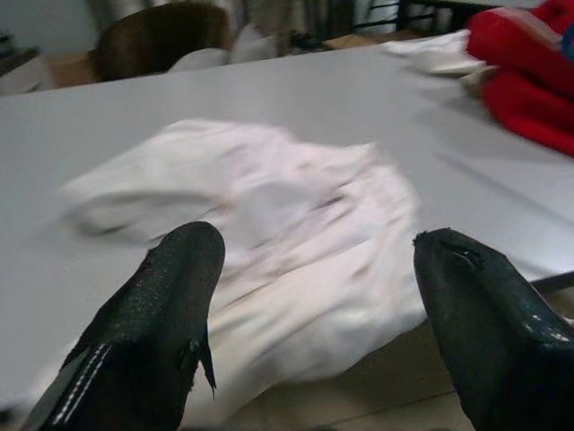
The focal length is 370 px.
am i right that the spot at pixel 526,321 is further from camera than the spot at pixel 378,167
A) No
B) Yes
A) No
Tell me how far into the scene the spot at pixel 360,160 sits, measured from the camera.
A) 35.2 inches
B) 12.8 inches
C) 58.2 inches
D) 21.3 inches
B) 12.8 inches
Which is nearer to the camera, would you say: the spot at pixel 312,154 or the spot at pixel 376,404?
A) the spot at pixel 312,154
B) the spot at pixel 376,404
A) the spot at pixel 312,154
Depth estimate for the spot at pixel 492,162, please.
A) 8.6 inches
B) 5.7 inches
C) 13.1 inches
C) 13.1 inches
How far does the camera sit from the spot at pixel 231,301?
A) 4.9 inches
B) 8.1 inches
B) 8.1 inches
